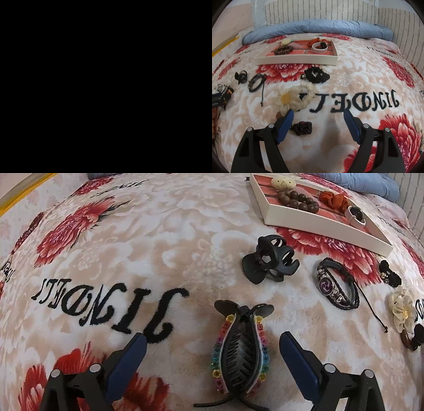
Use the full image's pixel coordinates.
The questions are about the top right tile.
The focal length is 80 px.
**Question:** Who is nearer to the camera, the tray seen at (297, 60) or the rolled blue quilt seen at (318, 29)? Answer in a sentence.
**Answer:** Of the tray seen at (297, 60) and the rolled blue quilt seen at (318, 29), nearest the camera position is the tray.

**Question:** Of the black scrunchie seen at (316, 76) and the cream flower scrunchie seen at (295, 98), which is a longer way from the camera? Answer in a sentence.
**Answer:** Between the black scrunchie seen at (316, 76) and the cream flower scrunchie seen at (295, 98), the more distant from the lens is the black scrunchie.

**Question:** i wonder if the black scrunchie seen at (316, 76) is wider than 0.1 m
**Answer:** no

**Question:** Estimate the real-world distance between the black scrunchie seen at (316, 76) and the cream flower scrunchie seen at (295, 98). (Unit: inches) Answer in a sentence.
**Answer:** Between the black scrunchie seen at (316, 76) and the cream flower scrunchie seen at (295, 98), the distance is 3.2 in.

